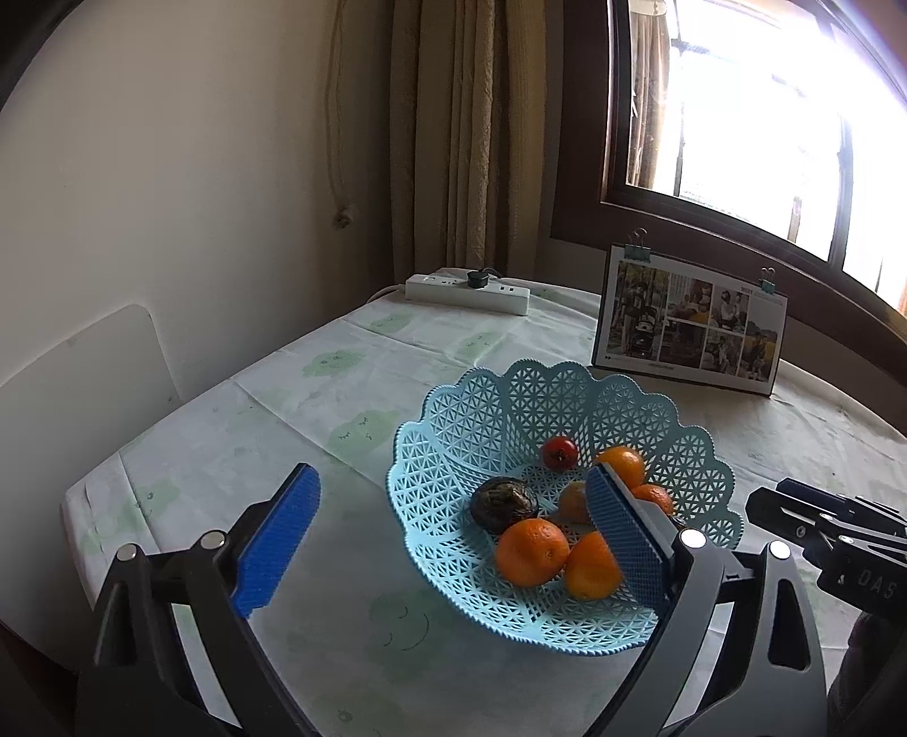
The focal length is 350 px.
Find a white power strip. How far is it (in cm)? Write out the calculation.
Location: (445, 290)
Edges: (406, 283), (528, 300)
Size in pixels = sqrt((528 - 406)**2 + (300 - 283)**2) = 123 px
Real size ~ 18.3 cm
Distance from the camera = focal length * real size / size in pixels = 350 * 18.3 / 123 = 52.1 cm
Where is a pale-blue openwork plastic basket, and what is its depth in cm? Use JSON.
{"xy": [486, 426], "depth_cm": 25.1}
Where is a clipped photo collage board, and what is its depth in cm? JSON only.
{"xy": [672, 318], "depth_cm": 34.3}
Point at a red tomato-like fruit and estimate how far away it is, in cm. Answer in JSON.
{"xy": [559, 451], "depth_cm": 23.0}
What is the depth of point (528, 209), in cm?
71.5
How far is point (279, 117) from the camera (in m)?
0.48
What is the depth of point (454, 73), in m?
0.56
